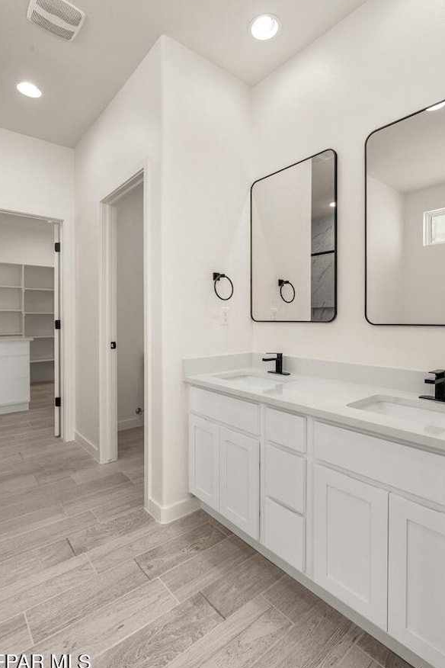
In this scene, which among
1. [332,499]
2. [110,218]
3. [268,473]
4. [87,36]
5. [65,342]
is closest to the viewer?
[332,499]

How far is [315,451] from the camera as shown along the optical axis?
4.60ft

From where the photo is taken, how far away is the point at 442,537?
1.05m

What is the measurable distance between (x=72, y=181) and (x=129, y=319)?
1.48 m

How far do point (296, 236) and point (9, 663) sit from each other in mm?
2341

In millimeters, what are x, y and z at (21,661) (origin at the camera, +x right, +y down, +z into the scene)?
(-712, 1159, 1225)

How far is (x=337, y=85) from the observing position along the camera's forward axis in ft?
6.24

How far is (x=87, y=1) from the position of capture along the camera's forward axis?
177cm

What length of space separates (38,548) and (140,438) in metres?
1.66

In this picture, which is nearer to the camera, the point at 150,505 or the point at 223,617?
the point at 223,617

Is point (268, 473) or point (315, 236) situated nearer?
point (268, 473)

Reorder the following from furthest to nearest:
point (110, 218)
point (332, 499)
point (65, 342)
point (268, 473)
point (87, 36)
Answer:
1. point (65, 342)
2. point (110, 218)
3. point (87, 36)
4. point (268, 473)
5. point (332, 499)

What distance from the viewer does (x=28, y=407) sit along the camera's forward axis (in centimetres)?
457

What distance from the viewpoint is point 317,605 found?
4.84 feet

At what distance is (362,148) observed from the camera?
1.81 metres

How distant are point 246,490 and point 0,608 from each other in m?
1.15

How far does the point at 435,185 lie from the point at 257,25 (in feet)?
4.43

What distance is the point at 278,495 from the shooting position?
1.56 m

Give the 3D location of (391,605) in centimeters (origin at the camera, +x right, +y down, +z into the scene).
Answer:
(56, 90, 117)

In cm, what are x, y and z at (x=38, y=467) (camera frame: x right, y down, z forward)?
(-149, 108, 278)

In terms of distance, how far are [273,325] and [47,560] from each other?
5.96 ft

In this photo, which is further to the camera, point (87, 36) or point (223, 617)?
point (87, 36)

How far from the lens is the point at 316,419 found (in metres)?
1.39
